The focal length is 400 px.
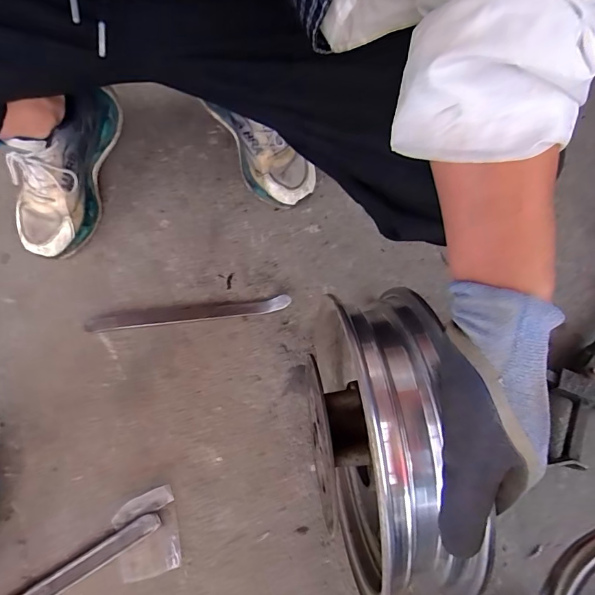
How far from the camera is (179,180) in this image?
62.2cm

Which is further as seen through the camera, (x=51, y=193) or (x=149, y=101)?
(x=149, y=101)

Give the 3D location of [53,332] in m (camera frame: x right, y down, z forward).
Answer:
(-0.327, 0.046, 0.533)

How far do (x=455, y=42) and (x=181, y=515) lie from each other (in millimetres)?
512

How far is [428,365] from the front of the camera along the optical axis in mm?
270

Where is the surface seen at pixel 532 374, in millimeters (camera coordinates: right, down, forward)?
(122, 40, 206)

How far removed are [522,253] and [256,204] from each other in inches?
17.16

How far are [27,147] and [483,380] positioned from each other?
1.764ft

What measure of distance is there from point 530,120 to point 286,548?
1.541ft

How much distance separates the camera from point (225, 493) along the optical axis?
18.46 inches

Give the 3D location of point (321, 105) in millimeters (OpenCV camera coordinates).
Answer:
(19, -158, 327)

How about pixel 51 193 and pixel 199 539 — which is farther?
pixel 51 193

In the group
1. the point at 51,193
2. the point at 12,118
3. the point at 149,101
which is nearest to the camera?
the point at 12,118

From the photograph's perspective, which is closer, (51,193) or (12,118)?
(12,118)

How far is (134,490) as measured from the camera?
1.529ft

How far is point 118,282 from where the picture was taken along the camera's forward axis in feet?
1.81

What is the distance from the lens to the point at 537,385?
0.21m

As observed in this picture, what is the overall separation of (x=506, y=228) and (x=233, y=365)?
380mm

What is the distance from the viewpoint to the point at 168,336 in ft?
1.75

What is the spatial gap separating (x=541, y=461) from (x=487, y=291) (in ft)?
0.31

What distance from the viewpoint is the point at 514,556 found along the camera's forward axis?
428 millimetres

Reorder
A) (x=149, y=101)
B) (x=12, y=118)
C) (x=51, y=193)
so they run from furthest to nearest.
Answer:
1. (x=149, y=101)
2. (x=51, y=193)
3. (x=12, y=118)

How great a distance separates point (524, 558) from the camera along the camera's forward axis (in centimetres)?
42.8
